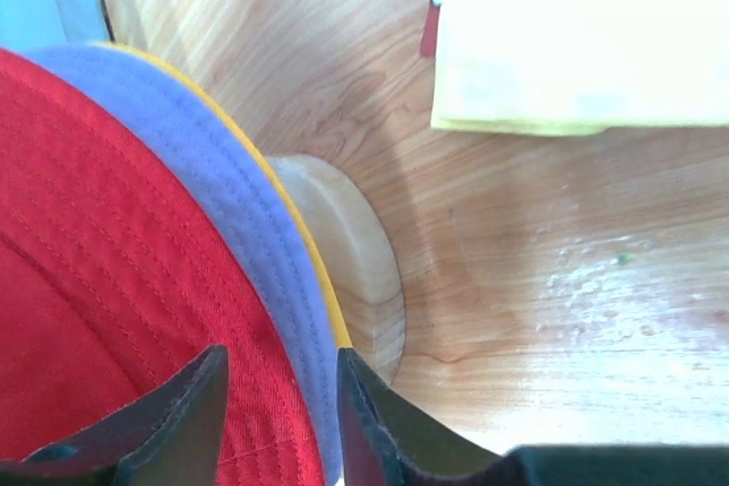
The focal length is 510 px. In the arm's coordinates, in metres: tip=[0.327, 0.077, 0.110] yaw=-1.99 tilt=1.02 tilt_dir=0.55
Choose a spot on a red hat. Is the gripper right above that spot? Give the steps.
Red hat: pixel (44, 270)
Where the gripper would land: (486, 288)
Offset right in the image ≈ -0.051 m
Offset up in the image ≈ 0.023 m
Image right, in the arm's axes = (cos(yaw), sin(yaw)) = (cos(-1.99), sin(-1.99)) = (-0.407, -0.913)
Image up, in the arm's axes = (-sin(yaw), cos(yaw)) = (0.913, -0.407)
Move = offset right * image right + offset up * image up = -0.051 * (-0.407, -0.913) + 0.023 * (0.913, -0.407) = (0.042, 0.037) m
Goal = tip + move = (0.327, 0.077) + (0.042, 0.037) = (0.369, 0.114) m
Distance to move = sqrt(0.042^2 + 0.037^2) = 0.056 m
Lined up (within 0.02 m)? 0.056 >= 0.02, so no
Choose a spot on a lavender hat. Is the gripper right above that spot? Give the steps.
Lavender hat: pixel (243, 231)
Where the gripper would land: (486, 288)
Offset right in the image ≈ -0.034 m
Offset up in the image ≈ 0.031 m
Image right, in the arm's axes = (cos(yaw), sin(yaw)) = (cos(-1.99), sin(-1.99)) = (-0.407, -0.913)
Image up, in the arm's axes = (-sin(yaw), cos(yaw)) = (0.913, -0.407)
Move = offset right * image right + offset up * image up = -0.034 * (-0.407, -0.913) + 0.031 * (0.913, -0.407) = (0.042, 0.018) m
Goal = tip + move = (0.327, 0.077) + (0.042, 0.018) = (0.369, 0.095) m
Distance to move = sqrt(0.042^2 + 0.018^2) = 0.046 m
Lined up (within 0.02 m)? 0.046 >= 0.02, so no
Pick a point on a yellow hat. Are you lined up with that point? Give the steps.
Yellow hat: pixel (319, 265)
Where the gripper would land: (486, 288)
Offset right in the image ≈ -0.023 m
Offset up in the image ≈ 0.017 m
Image right, in the arm's axes = (cos(yaw), sin(yaw)) = (cos(-1.99), sin(-1.99)) = (-0.407, -0.913)
Image up, in the arm's axes = (-sin(yaw), cos(yaw)) = (0.913, -0.407)
Move = offset right * image right + offset up * image up = -0.023 * (-0.407, -0.913) + 0.017 * (0.913, -0.407) = (0.025, 0.014) m
Goal = tip + move = (0.327, 0.077) + (0.025, 0.014) = (0.352, 0.091) m
Distance to move = sqrt(0.025^2 + 0.014^2) = 0.029 m
Lined up (within 0.02 m)? 0.029 >= 0.02, so no
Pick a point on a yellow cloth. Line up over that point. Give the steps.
Yellow cloth: pixel (571, 59)
Where the gripper would land: (486, 288)
Offset right in the image ≈ 0.026 m
Offset up in the image ≈ 0.083 m
Image right, in the arm's axes = (cos(yaw), sin(yaw)) = (cos(-1.99), sin(-1.99)) = (-0.407, -0.913)
Image up, in the arm's axes = (-sin(yaw), cos(yaw)) = (0.913, -0.407)
Move = offset right * image right + offset up * image up = 0.026 * (-0.407, -0.913) + 0.083 * (0.913, -0.407) = (0.065, -0.058) m
Goal = tip + move = (0.327, 0.077) + (0.065, -0.058) = (0.392, 0.019) m
Distance to move = sqrt(0.065^2 + (-0.058)^2) = 0.087 m
Lined up before the move (within 0.02 m)? 0.087 >= 0.02, so no
